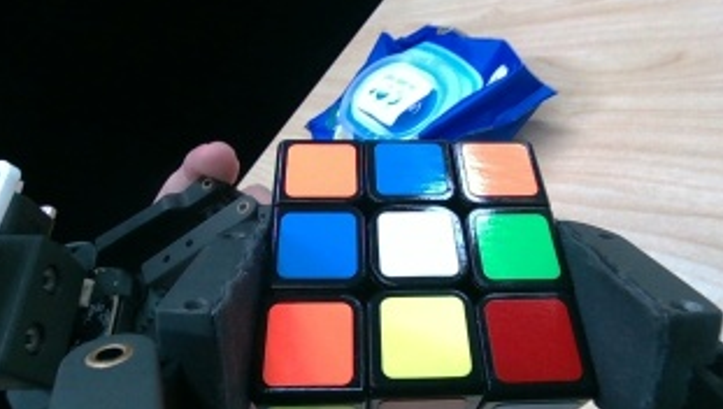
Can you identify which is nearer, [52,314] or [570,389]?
[570,389]

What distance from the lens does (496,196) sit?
4.26 inches

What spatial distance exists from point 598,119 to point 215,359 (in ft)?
0.915

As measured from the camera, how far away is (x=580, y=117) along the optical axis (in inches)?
11.80

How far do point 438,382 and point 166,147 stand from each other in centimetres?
112.2

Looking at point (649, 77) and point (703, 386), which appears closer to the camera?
point (703, 386)

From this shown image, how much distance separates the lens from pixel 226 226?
0.188 metres

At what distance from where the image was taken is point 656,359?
68 mm

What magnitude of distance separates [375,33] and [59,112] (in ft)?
2.418

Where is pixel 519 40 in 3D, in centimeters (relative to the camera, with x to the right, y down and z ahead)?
(12.0, -12.3, 38.4)

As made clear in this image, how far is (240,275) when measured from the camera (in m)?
0.080

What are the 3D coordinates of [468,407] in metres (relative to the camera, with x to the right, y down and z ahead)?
(0.019, 0.035, 0.086)

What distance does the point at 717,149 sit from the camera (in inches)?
9.16

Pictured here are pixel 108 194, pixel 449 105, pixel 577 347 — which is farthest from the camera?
pixel 108 194

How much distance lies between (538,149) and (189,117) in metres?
0.954

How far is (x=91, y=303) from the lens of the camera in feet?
0.564

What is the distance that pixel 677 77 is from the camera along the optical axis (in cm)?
27.1

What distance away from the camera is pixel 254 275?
0.288ft

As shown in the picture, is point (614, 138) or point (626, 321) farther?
point (614, 138)

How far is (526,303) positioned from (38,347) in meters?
0.138

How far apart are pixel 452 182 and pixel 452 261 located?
2.5 cm

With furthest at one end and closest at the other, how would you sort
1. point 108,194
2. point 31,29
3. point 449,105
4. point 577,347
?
point 108,194 > point 31,29 > point 449,105 > point 577,347

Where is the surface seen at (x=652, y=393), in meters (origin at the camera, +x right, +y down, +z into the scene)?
(0.041, 0.027, 0.069)
